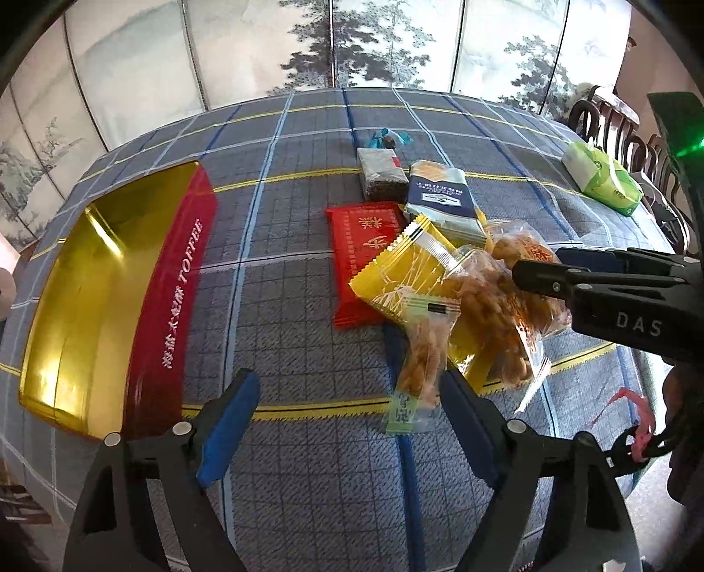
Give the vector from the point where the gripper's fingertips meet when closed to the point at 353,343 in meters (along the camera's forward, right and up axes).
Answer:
(0.031, 0.002, 0.008)

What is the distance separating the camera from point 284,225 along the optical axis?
0.701 ft

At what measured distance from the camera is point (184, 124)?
1.268 ft

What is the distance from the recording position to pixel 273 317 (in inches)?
6.71

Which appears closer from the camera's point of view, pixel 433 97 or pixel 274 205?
pixel 274 205

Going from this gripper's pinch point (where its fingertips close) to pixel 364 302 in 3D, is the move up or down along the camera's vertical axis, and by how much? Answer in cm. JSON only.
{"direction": "up", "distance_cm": 3.3}

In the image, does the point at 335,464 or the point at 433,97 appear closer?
the point at 335,464

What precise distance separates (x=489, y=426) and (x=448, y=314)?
6.9 centimetres

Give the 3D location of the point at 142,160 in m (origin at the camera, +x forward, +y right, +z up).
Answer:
(0.321, -0.364, 0.242)

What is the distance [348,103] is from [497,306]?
0.419m

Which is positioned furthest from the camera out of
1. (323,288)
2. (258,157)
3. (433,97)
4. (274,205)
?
(433,97)

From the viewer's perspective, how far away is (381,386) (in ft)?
0.481

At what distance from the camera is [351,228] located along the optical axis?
7.61 inches

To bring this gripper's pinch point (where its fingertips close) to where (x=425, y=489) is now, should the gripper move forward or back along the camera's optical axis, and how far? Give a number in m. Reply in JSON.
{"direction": "back", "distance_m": 0.018}

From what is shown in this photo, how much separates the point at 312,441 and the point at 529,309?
144mm

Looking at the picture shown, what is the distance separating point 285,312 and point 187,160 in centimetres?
29.9

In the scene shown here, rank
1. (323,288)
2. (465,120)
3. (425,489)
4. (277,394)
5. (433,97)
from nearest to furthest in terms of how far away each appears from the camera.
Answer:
(425,489) < (277,394) < (323,288) < (465,120) < (433,97)

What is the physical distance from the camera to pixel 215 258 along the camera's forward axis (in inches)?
7.78

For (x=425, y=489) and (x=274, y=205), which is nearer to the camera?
(x=425, y=489)

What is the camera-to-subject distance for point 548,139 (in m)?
0.365

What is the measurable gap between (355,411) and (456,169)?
233 millimetres

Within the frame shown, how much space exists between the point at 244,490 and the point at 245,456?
21 millimetres

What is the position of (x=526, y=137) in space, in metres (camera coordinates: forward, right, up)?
(0.347, 0.317, 0.292)

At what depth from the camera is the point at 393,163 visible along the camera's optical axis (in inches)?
8.56

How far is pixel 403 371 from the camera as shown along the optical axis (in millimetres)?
129

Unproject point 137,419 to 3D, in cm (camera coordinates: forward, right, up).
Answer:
(9.4, -10.7, -6.1)

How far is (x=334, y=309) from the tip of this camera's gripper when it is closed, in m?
0.052
